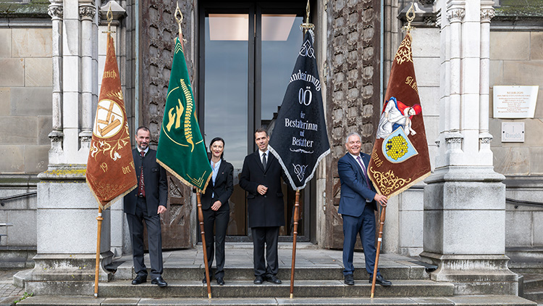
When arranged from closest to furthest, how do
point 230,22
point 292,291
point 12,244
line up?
point 292,291 < point 12,244 < point 230,22

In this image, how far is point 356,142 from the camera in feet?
24.9

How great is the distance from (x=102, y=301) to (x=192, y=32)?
5911 mm

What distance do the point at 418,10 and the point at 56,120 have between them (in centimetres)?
653

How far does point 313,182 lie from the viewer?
11.4 meters

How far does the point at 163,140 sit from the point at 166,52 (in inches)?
142

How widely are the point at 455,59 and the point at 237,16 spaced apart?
537 cm

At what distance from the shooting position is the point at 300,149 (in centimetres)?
731

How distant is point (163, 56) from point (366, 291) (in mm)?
5761

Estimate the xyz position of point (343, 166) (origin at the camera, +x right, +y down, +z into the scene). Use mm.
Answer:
(1002, 186, 7527)

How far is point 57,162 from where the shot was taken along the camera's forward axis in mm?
7844

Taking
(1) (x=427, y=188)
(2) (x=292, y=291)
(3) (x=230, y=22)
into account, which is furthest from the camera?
(3) (x=230, y=22)

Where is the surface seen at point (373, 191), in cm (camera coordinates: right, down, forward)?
(139, 53, 740)

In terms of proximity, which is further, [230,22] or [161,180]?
[230,22]

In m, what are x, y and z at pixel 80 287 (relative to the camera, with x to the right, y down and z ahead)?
(-2.61, 1.83, 7.36)

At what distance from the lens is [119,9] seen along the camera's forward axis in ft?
31.1

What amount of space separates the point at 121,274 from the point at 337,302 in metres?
3.03

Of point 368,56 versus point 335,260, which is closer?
point 335,260

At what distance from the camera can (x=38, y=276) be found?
7.36 metres

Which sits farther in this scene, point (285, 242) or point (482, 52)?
point (285, 242)

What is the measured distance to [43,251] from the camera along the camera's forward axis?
7582mm

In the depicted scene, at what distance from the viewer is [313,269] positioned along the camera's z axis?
25.3ft

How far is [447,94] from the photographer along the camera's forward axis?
823 centimetres
